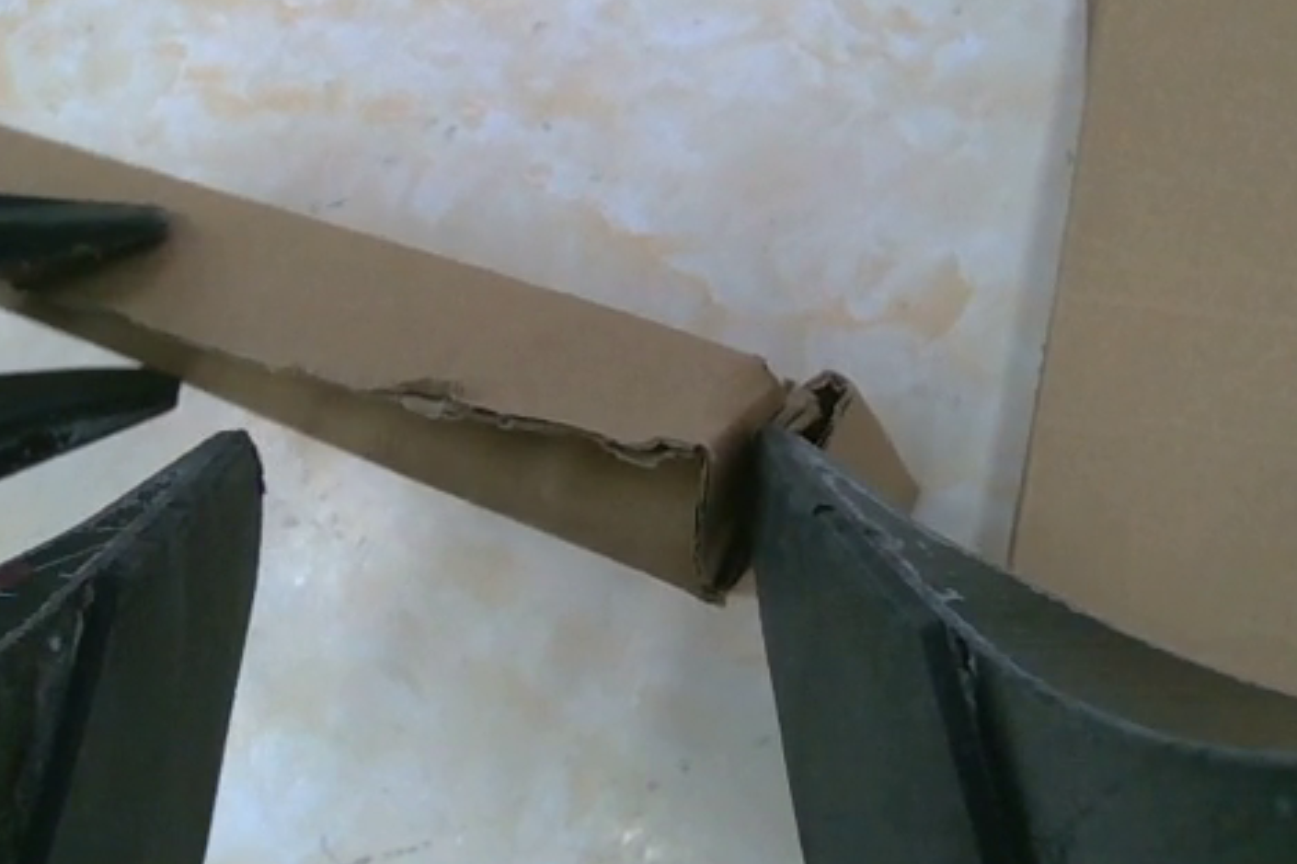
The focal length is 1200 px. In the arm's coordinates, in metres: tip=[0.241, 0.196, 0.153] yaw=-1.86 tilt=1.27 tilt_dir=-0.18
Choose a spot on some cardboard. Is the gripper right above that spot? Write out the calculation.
Cardboard: at (531, 398)
Where the gripper would land: (523, 467)
Offset right in the picture: about 0.003 m
Offset up in the picture: about 0.007 m
Picture right, in the arm's axes = (cos(yaw), sin(yaw)) = (cos(-1.86), sin(-1.86)) = (-0.285, -0.958)
Picture up, in the arm's axes = (-sin(yaw), cos(yaw)) = (0.958, -0.285)
Move = offset right * picture right + offset up * picture up = 0.003 * (-0.285, -0.958) + 0.007 * (0.958, -0.285) = (0.006, -0.005) m
New position = tip + move = (0.241, 0.196) + (0.006, -0.005) = (0.247, 0.191) m
Distance to move = sqrt(0.006^2 + (-0.005)^2) = 0.008 m
Lined up (within 0.02 m)? 0.008 < 0.02, so yes
